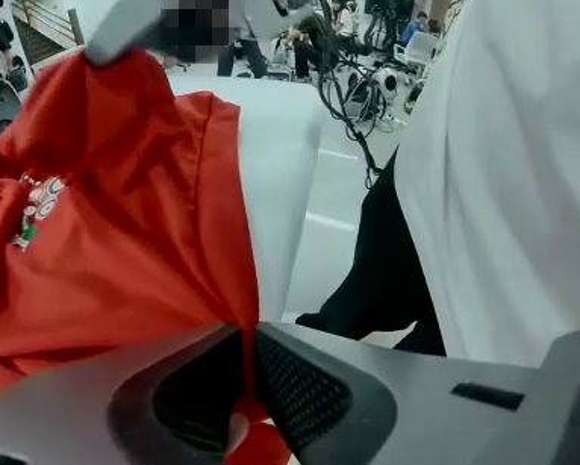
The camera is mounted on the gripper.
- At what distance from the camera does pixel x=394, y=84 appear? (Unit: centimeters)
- ~218.0 centimeters
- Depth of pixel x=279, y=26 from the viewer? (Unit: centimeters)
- ~14.8 centimeters
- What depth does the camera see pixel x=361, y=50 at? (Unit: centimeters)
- ~299.2 centimeters
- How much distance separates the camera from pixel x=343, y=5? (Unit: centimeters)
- ~244.6 centimeters
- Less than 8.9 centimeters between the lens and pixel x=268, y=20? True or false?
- false
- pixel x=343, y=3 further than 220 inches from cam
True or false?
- false
